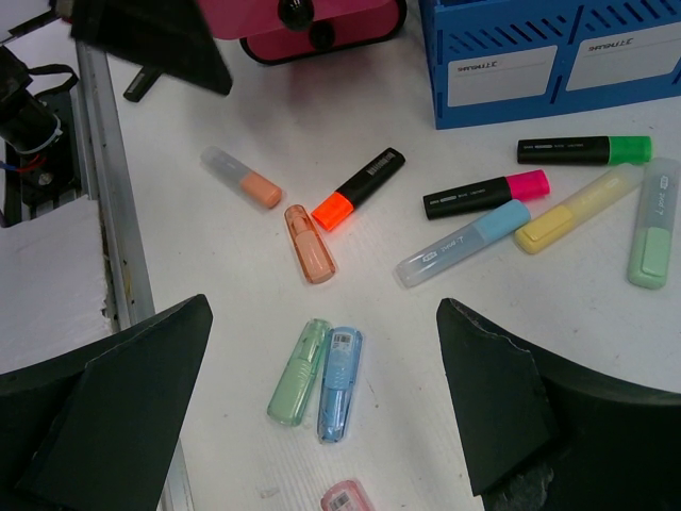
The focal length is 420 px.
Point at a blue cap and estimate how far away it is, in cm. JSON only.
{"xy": [502, 220], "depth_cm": 34.3}
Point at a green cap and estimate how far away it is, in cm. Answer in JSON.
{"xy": [300, 372], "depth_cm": 32.3}
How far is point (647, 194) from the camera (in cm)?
33.6
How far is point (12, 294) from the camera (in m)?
0.434
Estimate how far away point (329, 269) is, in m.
0.359
